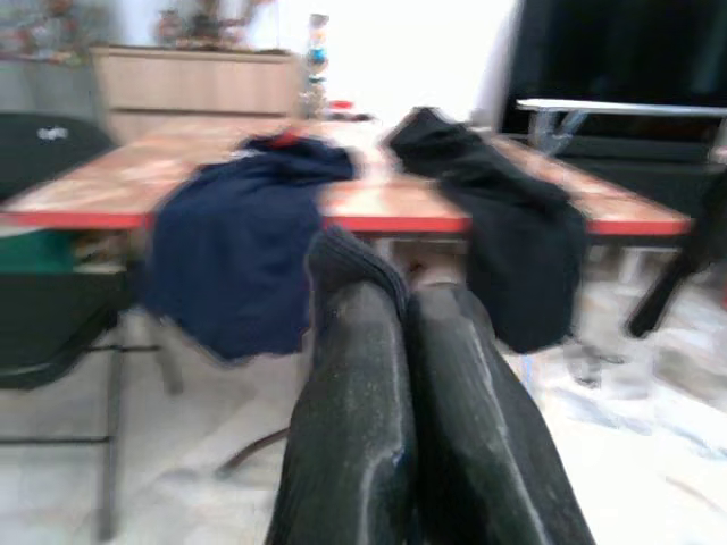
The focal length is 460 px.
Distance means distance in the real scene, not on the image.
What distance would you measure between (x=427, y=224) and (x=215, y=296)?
0.910 feet

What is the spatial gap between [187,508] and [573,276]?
886 millimetres

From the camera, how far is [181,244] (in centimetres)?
52.7

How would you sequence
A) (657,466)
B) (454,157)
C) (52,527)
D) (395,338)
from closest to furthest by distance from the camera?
1. (395,338)
2. (454,157)
3. (52,527)
4. (657,466)

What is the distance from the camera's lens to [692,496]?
1.055 meters

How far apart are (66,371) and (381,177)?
0.656 meters

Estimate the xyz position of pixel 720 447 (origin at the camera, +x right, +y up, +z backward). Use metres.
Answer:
(0.939, -0.475, -1.198)

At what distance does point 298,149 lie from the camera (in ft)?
2.170

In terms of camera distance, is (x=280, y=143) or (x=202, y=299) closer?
(x=202, y=299)

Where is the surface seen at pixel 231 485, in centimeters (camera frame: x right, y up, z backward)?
(-30.2, -48.2, -100.9)

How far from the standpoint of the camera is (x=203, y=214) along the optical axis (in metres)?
0.529

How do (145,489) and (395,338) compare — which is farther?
(145,489)

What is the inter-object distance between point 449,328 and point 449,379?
10 mm

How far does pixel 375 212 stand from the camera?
1.948ft

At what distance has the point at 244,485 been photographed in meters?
1.012

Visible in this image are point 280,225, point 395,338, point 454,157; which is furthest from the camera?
point 454,157

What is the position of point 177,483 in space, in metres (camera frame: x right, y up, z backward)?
(-0.417, -0.473, -1.000)

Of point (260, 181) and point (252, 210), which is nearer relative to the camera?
point (252, 210)

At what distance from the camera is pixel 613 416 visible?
128.9cm

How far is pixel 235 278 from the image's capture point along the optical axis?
0.535m

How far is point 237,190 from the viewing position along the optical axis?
570mm

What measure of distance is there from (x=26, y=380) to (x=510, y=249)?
806mm

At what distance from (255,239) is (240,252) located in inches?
0.91
